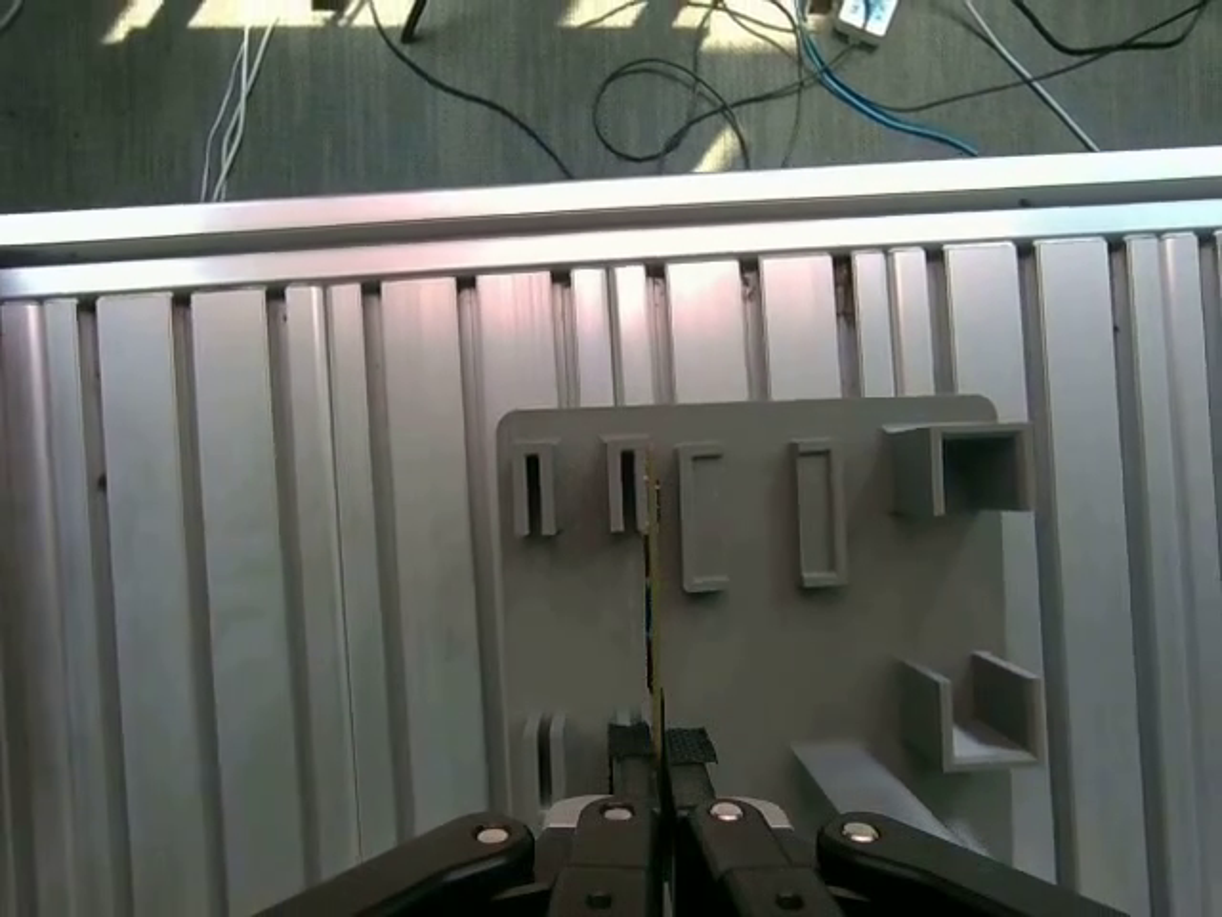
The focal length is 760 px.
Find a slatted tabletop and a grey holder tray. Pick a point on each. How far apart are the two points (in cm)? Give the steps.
Slatted tabletop: pixel (228, 572), depth ~ 31.2 cm
Grey holder tray: pixel (762, 650), depth ~ 30.9 cm
Offset across the image ~ 22.3 cm
Depth offset = 31.2 - 30.9 = 0.3 cm
Total distance = sqrt(offset across the image**2 + depth offset**2) = sqrt(22.3**2 + 0.3**2) = 22.3 cm
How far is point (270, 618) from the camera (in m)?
0.312
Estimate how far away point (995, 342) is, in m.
0.319
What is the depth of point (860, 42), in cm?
117.2
